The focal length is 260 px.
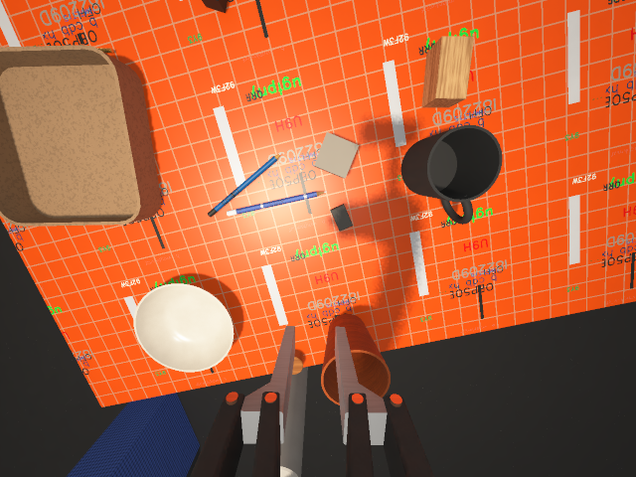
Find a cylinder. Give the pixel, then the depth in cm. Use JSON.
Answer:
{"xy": [298, 362], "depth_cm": 41.9}

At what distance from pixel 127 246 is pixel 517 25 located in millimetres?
615

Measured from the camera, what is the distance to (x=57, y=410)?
1322 mm

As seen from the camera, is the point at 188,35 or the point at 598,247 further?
the point at 598,247

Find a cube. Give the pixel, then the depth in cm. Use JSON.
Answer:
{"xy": [336, 155], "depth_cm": 32.1}

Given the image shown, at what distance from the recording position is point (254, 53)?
33.2 cm

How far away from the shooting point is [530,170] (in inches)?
14.35

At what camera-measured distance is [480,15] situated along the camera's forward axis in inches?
12.63

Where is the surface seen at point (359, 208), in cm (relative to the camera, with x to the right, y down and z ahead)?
(6.1, -4.5, 37.9)

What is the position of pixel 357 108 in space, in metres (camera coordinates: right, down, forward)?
(0.053, -0.175, 0.347)

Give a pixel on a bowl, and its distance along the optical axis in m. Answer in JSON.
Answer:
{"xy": [183, 327], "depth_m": 0.424}

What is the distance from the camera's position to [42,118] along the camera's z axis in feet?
1.149

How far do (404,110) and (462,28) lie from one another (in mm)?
115

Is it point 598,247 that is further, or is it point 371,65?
point 598,247

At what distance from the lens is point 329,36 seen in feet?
1.074

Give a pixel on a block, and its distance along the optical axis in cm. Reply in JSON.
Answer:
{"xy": [341, 217], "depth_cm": 36.8}

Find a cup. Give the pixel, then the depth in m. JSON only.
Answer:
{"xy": [363, 362], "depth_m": 0.391}

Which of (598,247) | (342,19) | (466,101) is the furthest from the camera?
(598,247)

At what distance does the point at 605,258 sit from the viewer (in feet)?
1.295

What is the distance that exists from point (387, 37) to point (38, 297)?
5.524ft

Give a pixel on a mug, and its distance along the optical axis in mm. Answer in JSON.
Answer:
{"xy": [453, 167], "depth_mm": 360}

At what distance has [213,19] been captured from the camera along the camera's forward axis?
0.324m

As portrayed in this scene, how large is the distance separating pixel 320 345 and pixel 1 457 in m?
2.221
